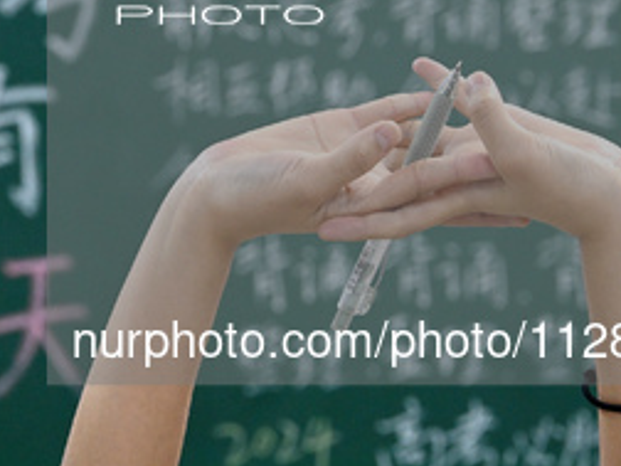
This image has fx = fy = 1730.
Question: how long the pen held in hand near (380,247) is? Answer in millimetres.
Answer: 137 millimeters

